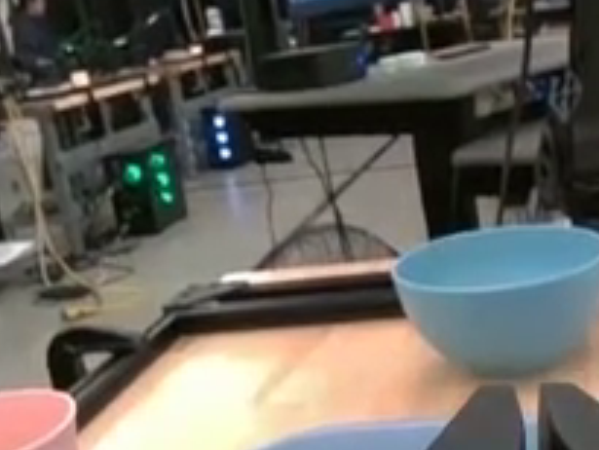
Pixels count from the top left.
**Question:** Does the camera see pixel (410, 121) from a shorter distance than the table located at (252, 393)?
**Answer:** nope

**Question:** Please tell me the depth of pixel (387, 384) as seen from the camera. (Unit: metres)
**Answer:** 0.677 metres

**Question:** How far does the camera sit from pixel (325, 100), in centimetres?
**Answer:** 128.2 centimetres

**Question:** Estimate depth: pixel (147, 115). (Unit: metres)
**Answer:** 5.273 metres

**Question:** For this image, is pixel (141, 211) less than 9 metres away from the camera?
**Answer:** yep

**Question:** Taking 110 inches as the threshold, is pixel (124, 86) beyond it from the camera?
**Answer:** yep

